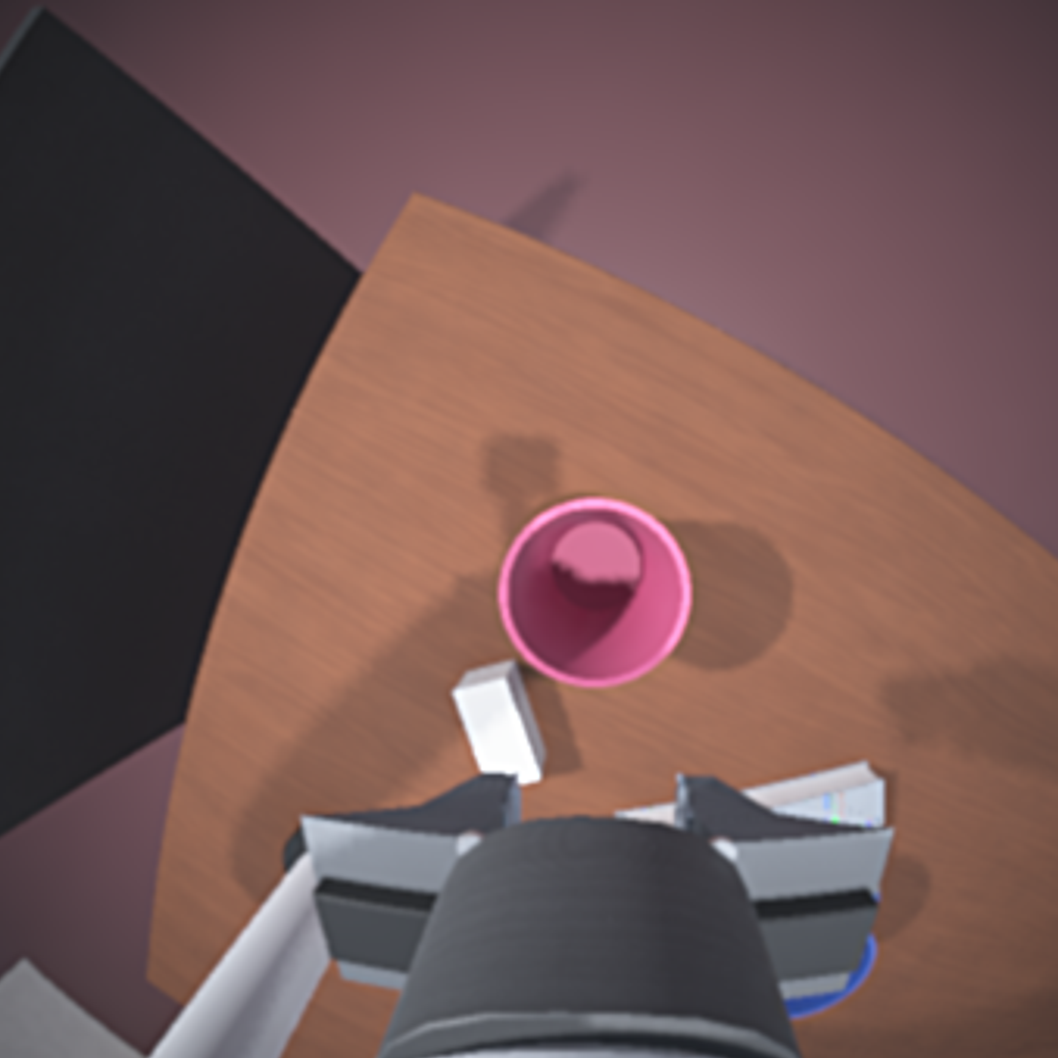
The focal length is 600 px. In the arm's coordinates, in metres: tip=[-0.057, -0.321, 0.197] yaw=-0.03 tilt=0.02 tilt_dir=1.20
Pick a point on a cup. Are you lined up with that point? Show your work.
Cup: at (594, 594)
Where the gripper would land: (599, 602)
Gap right in the picture ≈ -0.003 m
Gap up in the picture ≈ 0.005 m
Picture right, in the arm's axes = (cos(yaw), sin(yaw)) = (cos(-0.03), sin(-0.03)) = (1.000, -0.030)
Picture up, in the arm's axes = (-sin(yaw), cos(yaw)) = (0.030, 1.000)
Move = gap right · picture right + gap up · picture up = -0.003 · (1.000, -0.030) + 0.005 · (0.030, 1.000) = (-0.003, 0.005) m
Goal = tip + move = (-0.057, -0.321) + (-0.003, 0.005) = (-0.060, -0.316) m
Distance to move = √((-0.003)² + 0.005²) = 0.006 m
Lined up (within 0.02 m)? 0.006 < 0.02, so yes
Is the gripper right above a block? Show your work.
Block: at (500, 722)
Where the gripper would land: (599, 602)
Gap right in the picture ≈ -0.057 m
Gap up in the picture ≈ -0.068 m
Picture right, in the arm's axes = (cos(yaw), sin(yaw)) = (cos(-0.03), sin(-0.03)) = (1.000, -0.030)
Picture up, in the arm's axes = (-sin(yaw), cos(yaw)) = (0.030, 1.000)
Move = gap right · picture right + gap up · picture up = -0.057 · (1.000, -0.030) + (-0.068) · (0.030, 1.000) = (-0.059, -0.066) m
Goal = tip + move = (-0.057, -0.321) + (-0.059, -0.066) = (-0.116, -0.387) m
Distance to move = √((-0.059)² + (-0.066)²) = 0.089 m
Lined up (within 0.02 m)? 0.089 ≥ 0.02, so no
